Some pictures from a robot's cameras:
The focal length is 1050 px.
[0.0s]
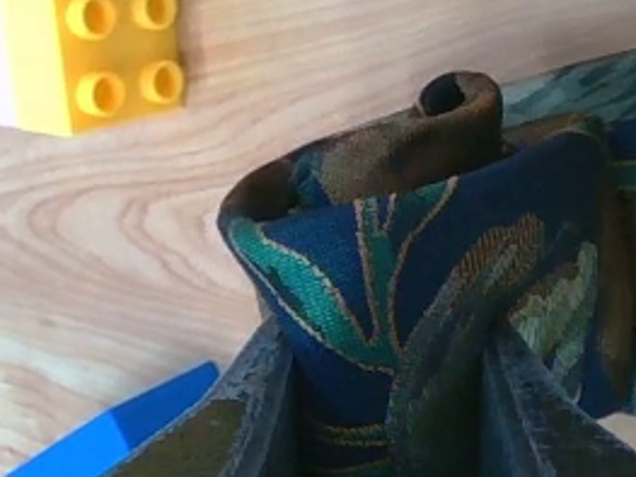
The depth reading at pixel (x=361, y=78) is 20.4 cm.
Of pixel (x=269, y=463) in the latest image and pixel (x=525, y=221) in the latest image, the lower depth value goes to pixel (x=269, y=463) in the latest image.
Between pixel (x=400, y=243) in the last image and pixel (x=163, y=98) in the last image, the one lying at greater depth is pixel (x=163, y=98) in the last image.
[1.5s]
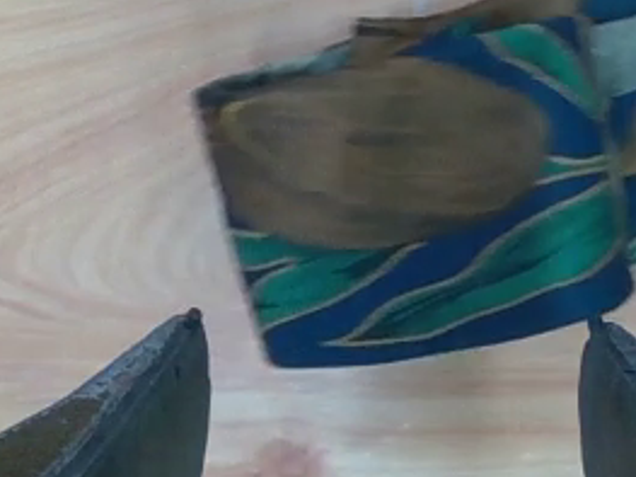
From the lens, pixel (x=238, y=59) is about 23.9 cm away.
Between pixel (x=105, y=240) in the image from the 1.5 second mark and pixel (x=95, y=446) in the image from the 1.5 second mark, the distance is 15.7 cm.
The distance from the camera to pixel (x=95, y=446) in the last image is 9.8 cm.
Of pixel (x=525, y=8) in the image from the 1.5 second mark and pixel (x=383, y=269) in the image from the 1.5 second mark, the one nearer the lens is pixel (x=383, y=269) in the image from the 1.5 second mark.
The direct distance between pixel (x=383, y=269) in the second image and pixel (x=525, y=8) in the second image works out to 7.3 cm.
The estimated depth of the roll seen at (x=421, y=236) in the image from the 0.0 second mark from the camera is 11.7 cm.
